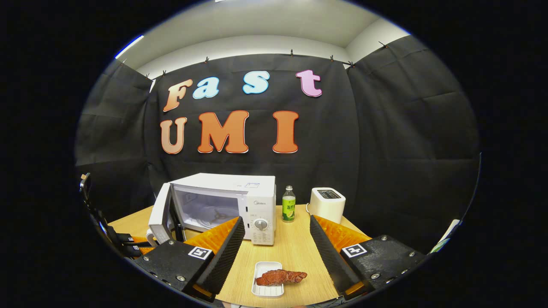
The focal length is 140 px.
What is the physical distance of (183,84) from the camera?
76.8 centimetres

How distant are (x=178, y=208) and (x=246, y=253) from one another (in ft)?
1.016

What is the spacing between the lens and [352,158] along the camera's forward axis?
843mm

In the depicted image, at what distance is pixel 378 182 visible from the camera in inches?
26.25

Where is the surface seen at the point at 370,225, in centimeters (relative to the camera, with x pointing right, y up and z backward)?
(62.9, -50.8, -63.0)

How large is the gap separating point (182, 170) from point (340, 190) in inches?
44.20

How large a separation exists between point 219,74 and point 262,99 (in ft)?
1.476

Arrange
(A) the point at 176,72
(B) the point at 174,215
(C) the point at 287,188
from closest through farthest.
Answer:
(B) the point at 174,215 < (C) the point at 287,188 < (A) the point at 176,72

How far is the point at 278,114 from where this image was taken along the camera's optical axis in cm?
82.1

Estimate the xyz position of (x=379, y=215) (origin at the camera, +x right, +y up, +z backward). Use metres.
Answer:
(0.646, -0.410, -0.592)

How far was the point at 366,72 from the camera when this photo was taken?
0.695 metres

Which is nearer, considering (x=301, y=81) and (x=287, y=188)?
(x=287, y=188)

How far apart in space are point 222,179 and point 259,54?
1099mm

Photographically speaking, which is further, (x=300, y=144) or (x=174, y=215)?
(x=300, y=144)

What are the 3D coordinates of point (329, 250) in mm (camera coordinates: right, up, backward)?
(41, -81, -74)

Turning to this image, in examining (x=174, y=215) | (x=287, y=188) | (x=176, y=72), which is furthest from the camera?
(x=176, y=72)

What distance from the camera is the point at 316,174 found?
838 millimetres

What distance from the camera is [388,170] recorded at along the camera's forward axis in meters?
0.604

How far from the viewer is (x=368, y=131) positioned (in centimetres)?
77.4

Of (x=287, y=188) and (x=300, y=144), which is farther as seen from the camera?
(x=300, y=144)

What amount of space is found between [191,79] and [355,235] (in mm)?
1292

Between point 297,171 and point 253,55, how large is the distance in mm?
1085
